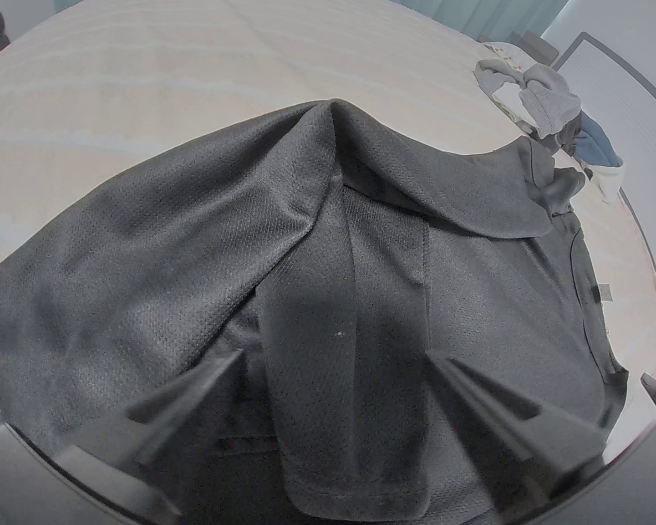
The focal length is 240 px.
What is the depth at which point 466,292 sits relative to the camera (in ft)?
0.41

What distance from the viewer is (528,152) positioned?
0.20 m

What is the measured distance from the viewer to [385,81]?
0.677 ft

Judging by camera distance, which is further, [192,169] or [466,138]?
[466,138]

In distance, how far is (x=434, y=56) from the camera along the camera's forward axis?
0.31 m

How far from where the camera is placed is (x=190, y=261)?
9.2cm

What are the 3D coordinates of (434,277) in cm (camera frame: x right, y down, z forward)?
(5.9, 0.9, 12.4)

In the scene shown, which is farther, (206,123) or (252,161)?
(206,123)

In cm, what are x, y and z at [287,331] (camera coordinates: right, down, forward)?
(-1.6, 2.8, 9.3)

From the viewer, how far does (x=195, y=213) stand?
100mm

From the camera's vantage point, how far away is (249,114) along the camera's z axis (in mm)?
137

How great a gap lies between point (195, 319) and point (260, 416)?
0.05m

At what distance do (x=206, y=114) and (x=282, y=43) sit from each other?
153 mm

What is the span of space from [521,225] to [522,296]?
0.202 feet

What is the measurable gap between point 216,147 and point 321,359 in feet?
0.34

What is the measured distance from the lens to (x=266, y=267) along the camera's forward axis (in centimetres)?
10.0

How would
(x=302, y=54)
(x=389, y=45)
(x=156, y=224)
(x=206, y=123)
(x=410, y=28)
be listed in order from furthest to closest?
1. (x=410, y=28)
2. (x=389, y=45)
3. (x=302, y=54)
4. (x=206, y=123)
5. (x=156, y=224)

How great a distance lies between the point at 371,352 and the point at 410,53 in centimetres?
43.4

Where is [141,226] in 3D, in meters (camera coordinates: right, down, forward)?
(-0.085, -0.015, 0.090)

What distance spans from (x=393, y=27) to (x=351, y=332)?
23.21 inches

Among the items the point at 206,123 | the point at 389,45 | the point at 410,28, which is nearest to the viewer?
the point at 206,123

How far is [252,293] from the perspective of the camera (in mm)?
98

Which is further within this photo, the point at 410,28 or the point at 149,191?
the point at 410,28
